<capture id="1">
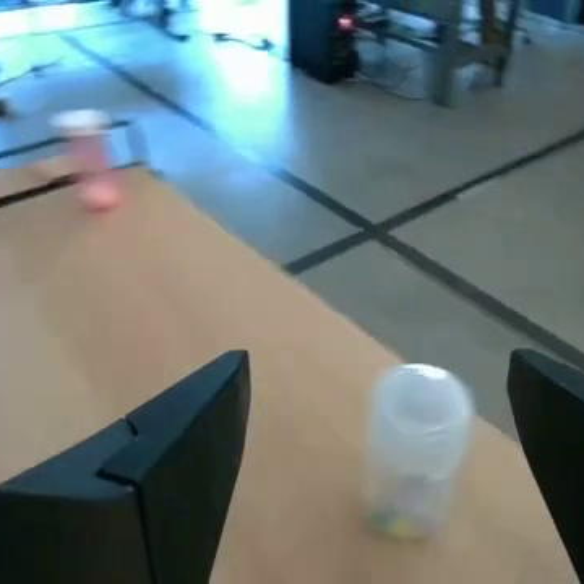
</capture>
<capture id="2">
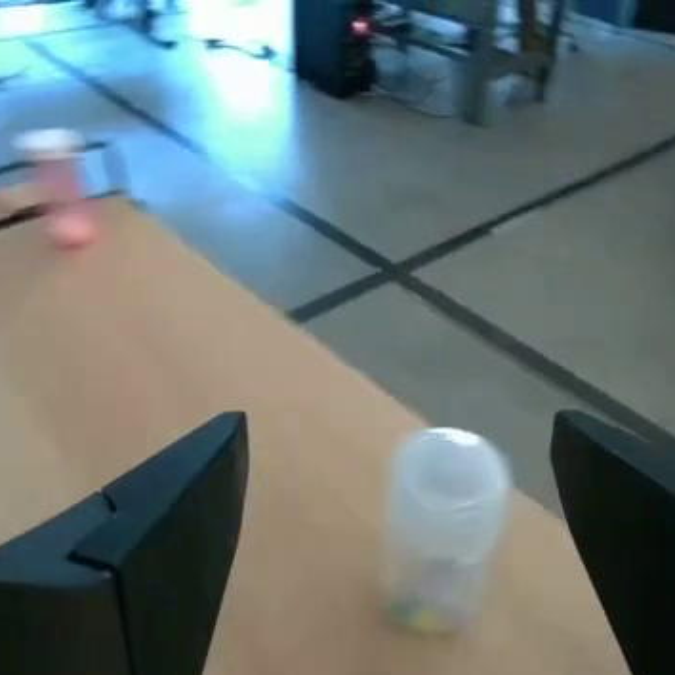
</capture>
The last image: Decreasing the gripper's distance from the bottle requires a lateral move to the right.
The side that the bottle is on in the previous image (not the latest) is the right.
